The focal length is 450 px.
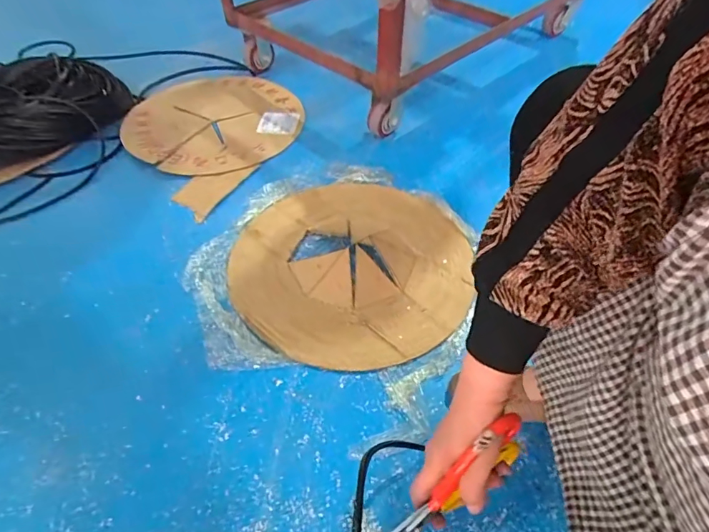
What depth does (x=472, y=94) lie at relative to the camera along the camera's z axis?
127.7 cm

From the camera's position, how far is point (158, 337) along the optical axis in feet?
2.51

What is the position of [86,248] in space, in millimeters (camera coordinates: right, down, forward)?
(-542, -35, 896)

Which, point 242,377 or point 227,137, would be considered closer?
point 242,377

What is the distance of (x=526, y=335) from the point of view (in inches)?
15.19

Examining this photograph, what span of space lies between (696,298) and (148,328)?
2.536ft

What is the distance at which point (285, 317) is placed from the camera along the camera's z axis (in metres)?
0.76

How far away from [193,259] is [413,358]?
1.517 ft

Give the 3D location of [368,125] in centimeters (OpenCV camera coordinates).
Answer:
(3.5, -35.2, 112.7)

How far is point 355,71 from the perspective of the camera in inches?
39.61

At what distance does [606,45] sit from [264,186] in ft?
7.27

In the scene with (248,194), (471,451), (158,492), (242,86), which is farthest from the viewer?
(242,86)

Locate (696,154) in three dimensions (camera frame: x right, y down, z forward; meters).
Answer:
(0.188, -0.061, 0.249)

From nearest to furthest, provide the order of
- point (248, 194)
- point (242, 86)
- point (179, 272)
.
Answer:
point (179, 272) → point (248, 194) → point (242, 86)

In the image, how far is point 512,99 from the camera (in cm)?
126.8

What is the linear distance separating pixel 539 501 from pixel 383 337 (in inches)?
12.52

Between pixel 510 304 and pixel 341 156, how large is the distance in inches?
31.94

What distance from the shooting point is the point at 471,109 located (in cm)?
122.3

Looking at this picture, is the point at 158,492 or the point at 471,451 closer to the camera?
the point at 471,451

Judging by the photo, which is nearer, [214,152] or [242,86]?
[214,152]

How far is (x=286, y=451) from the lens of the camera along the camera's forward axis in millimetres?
633

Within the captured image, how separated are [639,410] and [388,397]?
0.38m

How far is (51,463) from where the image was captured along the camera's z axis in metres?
0.62
